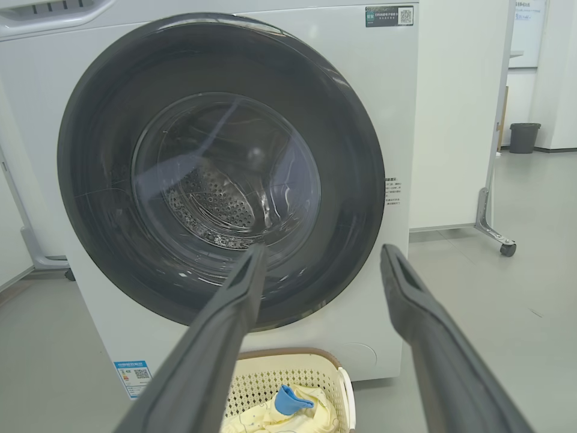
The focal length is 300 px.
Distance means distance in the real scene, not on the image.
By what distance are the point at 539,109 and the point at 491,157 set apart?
2582 mm

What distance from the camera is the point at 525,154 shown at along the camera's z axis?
2.613m

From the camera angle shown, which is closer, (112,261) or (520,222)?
(112,261)

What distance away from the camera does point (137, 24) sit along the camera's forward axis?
38.6cm

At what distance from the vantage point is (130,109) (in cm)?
41.6

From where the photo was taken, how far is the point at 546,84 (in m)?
2.593

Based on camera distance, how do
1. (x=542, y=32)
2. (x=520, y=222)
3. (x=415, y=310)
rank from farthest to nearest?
1. (x=542, y=32)
2. (x=520, y=222)
3. (x=415, y=310)

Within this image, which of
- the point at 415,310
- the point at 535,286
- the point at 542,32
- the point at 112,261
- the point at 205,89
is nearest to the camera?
the point at 415,310

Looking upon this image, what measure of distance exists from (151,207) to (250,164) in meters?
0.173

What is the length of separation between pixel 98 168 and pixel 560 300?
114.9cm

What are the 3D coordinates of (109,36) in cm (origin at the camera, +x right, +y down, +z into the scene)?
(-23.2, -23.2, 39.3)

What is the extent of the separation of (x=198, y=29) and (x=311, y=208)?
0.288 m

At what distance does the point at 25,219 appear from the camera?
3.926 feet

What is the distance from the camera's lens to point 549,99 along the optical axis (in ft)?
8.449

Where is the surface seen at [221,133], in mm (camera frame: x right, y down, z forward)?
(-102, -127, 461)

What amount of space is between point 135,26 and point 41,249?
1.237 metres

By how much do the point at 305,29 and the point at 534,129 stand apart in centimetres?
345.1

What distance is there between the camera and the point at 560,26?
2303 mm

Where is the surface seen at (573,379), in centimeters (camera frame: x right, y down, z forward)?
(60.0, 35.0, 55.0)

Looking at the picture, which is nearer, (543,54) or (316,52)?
(316,52)

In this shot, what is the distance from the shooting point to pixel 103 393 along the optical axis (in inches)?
27.58

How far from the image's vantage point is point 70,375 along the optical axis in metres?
0.764

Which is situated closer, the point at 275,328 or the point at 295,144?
the point at 295,144
